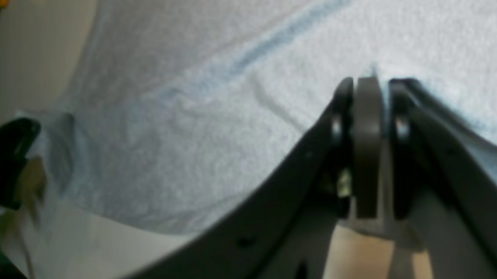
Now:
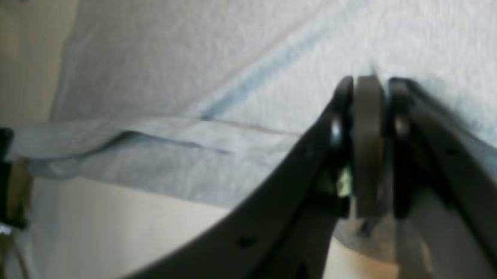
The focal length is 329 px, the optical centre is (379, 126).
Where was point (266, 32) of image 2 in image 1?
out of view
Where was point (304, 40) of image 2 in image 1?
out of view
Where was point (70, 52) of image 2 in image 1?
out of view
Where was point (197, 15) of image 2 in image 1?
out of view
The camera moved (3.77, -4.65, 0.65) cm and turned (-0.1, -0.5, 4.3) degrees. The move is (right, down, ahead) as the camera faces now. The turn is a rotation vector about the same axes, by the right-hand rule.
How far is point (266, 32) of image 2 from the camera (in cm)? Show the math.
Match in image 1: out of view, so can't triangulate
Depth by eye ≈ 30.9 cm
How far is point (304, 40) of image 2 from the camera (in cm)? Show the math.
Match in image 1: out of view, so can't triangulate
Depth by eye ≈ 28.9 cm
